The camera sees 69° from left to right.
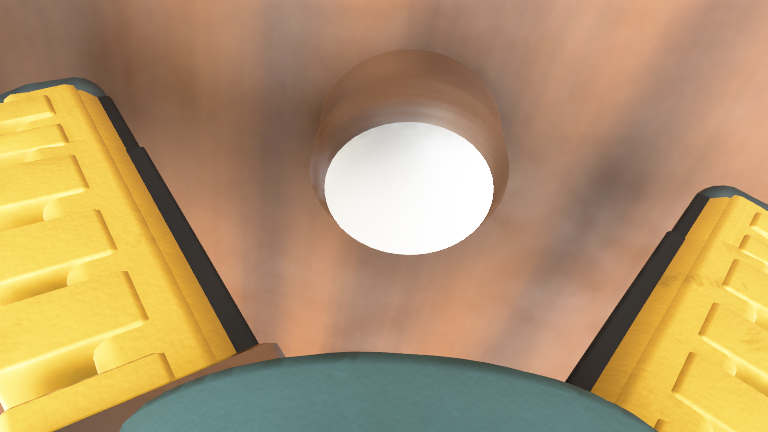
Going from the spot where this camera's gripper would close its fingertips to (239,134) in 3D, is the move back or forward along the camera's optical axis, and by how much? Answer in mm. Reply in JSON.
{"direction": "forward", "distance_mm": 23}

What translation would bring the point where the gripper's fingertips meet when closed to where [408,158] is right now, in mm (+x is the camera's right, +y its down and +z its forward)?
(1, -7, -3)

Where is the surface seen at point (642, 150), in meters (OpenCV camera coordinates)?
(0.064, -0.016, 0.139)

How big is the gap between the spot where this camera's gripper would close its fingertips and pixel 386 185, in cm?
0.4

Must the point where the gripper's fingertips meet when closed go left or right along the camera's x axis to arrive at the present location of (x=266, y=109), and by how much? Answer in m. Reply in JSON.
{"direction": "left", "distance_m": 0.032}

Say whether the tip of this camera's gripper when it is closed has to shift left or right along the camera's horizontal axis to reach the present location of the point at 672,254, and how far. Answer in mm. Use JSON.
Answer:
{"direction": "right", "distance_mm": 44}

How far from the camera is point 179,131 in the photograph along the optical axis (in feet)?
0.465

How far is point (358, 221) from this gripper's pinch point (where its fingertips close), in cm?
1.4

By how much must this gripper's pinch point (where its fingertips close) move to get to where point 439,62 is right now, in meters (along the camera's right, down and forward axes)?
(0.008, -0.029, 0.003)

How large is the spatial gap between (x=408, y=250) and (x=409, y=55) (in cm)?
4.4

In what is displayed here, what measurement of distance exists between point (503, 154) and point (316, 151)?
1.56 inches

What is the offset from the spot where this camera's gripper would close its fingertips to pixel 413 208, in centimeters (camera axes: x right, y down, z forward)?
(0.3, 0.3, 0.5)

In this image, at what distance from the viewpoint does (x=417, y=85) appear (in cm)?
11.2

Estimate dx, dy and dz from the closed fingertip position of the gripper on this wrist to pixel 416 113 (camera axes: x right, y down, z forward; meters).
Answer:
(0.003, -0.015, -0.009)

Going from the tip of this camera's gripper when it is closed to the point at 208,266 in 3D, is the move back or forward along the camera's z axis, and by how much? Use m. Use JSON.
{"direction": "back", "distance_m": 0.042}

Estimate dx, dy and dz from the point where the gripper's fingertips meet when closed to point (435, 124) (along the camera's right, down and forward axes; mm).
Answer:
(6, -13, -9)

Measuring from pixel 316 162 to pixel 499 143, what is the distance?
3.9 cm

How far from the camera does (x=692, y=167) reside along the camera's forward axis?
142mm

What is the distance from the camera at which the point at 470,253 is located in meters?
0.165

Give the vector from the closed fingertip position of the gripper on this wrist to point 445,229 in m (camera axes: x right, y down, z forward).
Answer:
(0.010, 0.008, 0.009)
